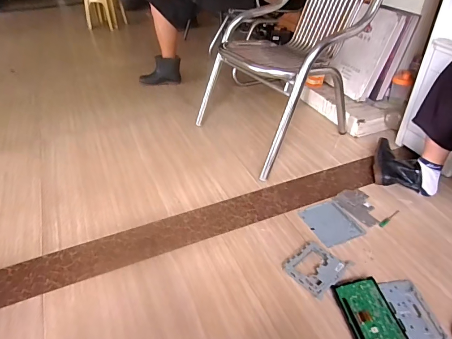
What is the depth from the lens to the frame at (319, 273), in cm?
101.1
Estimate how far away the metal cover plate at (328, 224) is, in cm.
119.0
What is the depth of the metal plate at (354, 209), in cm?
123.3
